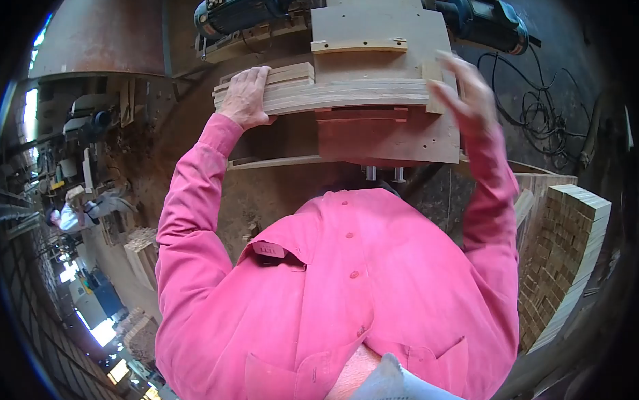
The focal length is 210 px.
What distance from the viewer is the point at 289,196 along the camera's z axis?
162.4 cm

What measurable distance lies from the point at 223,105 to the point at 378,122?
1.109ft

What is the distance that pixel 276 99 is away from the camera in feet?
1.372

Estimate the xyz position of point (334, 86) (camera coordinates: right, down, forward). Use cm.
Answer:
(3.1, -22.8, 37.8)

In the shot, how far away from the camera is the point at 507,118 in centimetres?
106.0

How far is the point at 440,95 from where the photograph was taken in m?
0.248

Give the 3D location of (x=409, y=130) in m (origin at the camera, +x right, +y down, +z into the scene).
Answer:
(0.198, -0.154, 0.418)

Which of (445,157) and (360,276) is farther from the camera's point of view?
(445,157)

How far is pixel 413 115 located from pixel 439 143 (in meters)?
0.091

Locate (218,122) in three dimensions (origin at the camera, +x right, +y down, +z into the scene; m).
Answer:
(-0.196, -0.151, 0.355)

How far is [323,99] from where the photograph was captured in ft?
1.309

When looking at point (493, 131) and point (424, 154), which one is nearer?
point (493, 131)

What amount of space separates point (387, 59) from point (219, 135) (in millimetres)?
399

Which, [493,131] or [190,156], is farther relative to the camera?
[190,156]

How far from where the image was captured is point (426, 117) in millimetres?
393

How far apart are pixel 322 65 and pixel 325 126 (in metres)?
0.152

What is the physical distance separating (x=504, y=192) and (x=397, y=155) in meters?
0.251

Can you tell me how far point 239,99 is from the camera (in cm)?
37.1

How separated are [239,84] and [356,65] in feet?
0.863

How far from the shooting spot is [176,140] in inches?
71.06

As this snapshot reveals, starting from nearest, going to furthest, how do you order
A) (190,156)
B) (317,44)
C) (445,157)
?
1. (190,156)
2. (317,44)
3. (445,157)

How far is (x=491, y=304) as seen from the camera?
0.183 m

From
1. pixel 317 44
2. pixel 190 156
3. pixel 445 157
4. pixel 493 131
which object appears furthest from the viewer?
pixel 445 157
